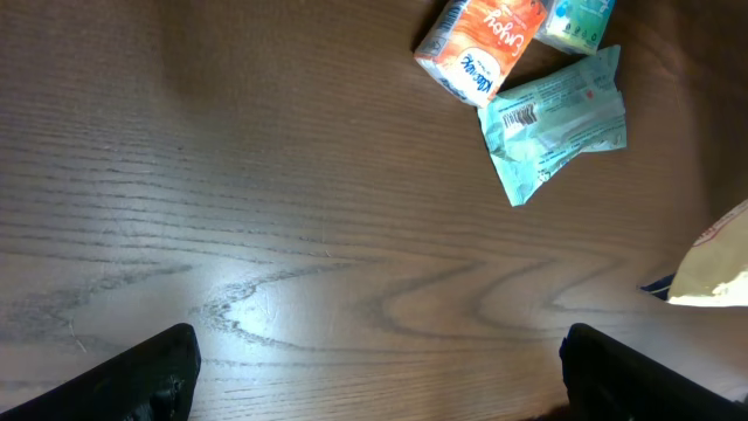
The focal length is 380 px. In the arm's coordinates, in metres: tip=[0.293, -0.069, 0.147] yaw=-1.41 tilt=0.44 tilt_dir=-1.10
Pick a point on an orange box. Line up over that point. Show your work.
Orange box: pixel (476, 41)
Going straight down, the gripper lands at: (270, 189)
Error right in the image ≈ 0.117 m
Error up in the image ≈ 0.085 m
Image right, in the arm's axes = (cos(yaw), sin(yaw)) = (cos(-1.41), sin(-1.41)) = (0.160, -0.987)
Image up, in the arm's axes = (-sin(yaw), cos(yaw)) = (0.987, 0.160)
Move = error right × image right + error up × image up = 0.117 × (0.160, -0.987) + 0.085 × (0.987, 0.160) = (0.103, -0.102) m
New position = tip + move = (0.293, -0.069) + (0.103, -0.102) = (0.396, -0.171) m
Length of the move = √(0.103² + (-0.102)²) = 0.145 m
Lined up already (within 0.02 m)? 0.145 ≥ 0.02, so no
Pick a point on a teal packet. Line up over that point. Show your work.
Teal packet: pixel (554, 118)
Going straight down, the gripper lands at: (270, 189)
Error right in the image ≈ 0.189 m
Error up in the image ≈ 0.040 m
Image right, in the arm's axes = (cos(yaw), sin(yaw)) = (cos(-1.41), sin(-1.41)) = (0.160, -0.987)
Image up, in the arm's axes = (-sin(yaw), cos(yaw)) = (0.987, 0.160)
Move = error right × image right + error up × image up = 0.189 × (0.160, -0.987) + 0.040 × (0.987, 0.160) = (0.070, -0.180) m
New position = tip + move = (0.293, -0.069) + (0.070, -0.180) = (0.363, -0.249) m
Length of the move = √(0.070² + (-0.180)²) = 0.193 m
Lined up already (within 0.02 m)? 0.193 ≥ 0.02, so no
